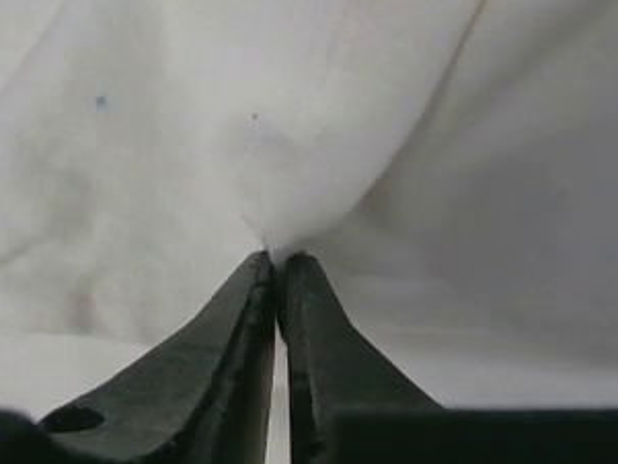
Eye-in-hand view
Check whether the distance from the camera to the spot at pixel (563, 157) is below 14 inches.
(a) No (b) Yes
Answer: b
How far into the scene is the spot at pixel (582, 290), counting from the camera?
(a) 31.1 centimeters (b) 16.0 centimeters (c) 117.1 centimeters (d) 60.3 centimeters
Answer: b
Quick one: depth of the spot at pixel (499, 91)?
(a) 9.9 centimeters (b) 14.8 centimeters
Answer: b
